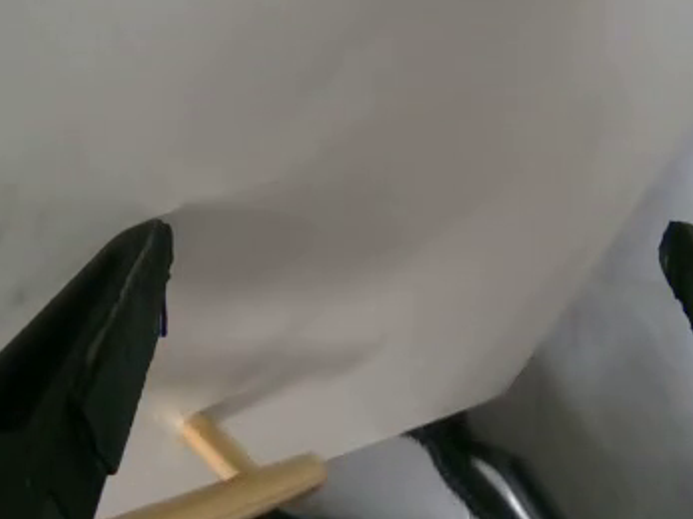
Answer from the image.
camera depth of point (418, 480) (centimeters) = 52.4
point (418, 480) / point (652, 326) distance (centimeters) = 32.4
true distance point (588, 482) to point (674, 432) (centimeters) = 10.5
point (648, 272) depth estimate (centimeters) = 68.8
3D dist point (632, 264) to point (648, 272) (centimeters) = 1.8
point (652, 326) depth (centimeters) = 67.8
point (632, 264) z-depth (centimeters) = 69.8
